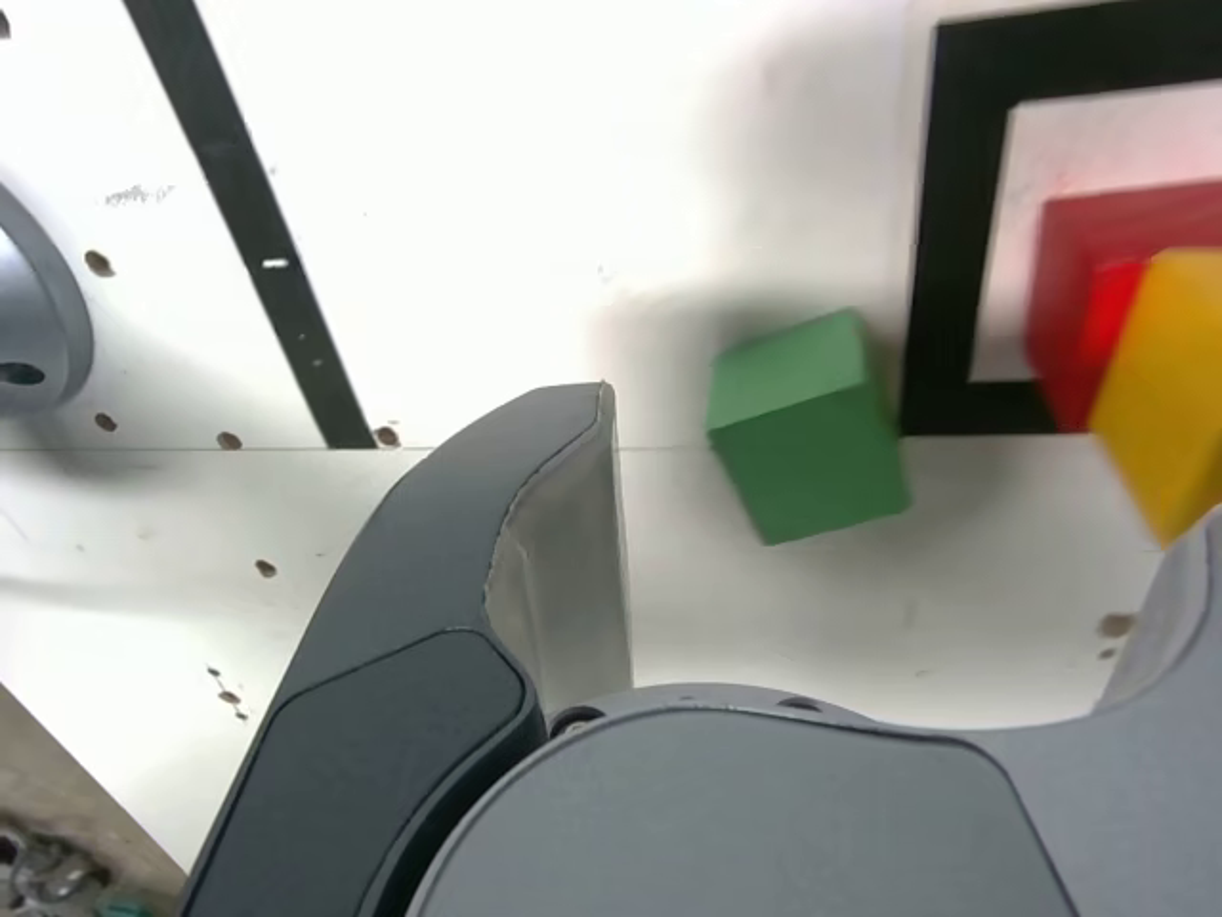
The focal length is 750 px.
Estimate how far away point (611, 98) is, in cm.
17.7
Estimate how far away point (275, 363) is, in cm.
24.5
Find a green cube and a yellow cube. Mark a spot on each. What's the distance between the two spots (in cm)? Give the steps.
Green cube: at (799, 425), depth ≈ 17.4 cm
Yellow cube: at (1156, 415), depth ≈ 13.3 cm
Gap across the image ≈ 5.4 cm
Depth gap = 17.4 - 13.3 = 4.1 cm
Straight-line distance = √(gap across the image² + depth gap²) = √(5.4² + 4.1²) = 6.8 cm
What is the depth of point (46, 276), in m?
0.231
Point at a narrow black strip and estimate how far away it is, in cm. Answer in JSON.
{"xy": [252, 228], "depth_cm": 21.6}
